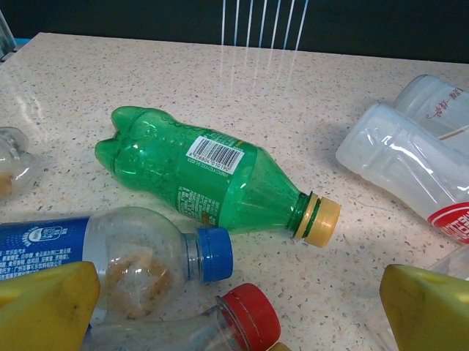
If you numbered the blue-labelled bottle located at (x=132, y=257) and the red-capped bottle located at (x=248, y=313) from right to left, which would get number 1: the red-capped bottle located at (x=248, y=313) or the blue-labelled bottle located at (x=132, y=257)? the red-capped bottle
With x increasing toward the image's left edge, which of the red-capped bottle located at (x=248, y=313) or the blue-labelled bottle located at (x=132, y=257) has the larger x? the blue-labelled bottle
